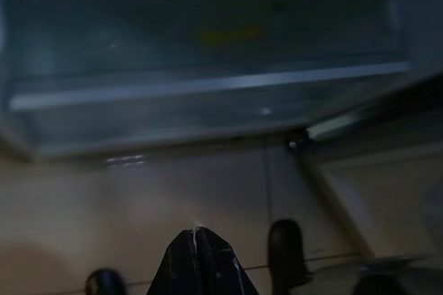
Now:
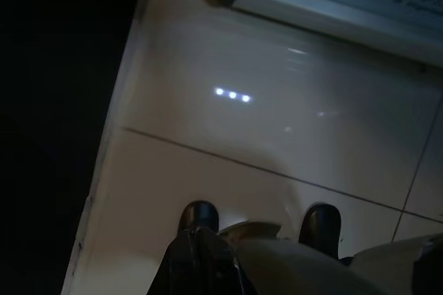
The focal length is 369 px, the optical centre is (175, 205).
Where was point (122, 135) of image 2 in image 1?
out of view
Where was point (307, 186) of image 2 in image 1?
hidden
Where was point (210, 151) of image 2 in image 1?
[72, 289]
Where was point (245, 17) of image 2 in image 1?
[54, 159]
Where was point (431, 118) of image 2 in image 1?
[266, 174]
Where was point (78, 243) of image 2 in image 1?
out of view
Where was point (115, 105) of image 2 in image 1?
out of view
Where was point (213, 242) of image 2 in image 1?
on the gripper
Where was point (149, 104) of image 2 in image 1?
out of view
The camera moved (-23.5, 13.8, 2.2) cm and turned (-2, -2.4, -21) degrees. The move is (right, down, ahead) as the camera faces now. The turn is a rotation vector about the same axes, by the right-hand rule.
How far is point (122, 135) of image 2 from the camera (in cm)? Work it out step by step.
Match in image 1: out of view, so can't triangulate
Estimated depth ≈ 56.9 cm
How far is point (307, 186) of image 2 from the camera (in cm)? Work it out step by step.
Match in image 1: hidden, so can't triangulate
Estimated depth ≈ 61.1 cm
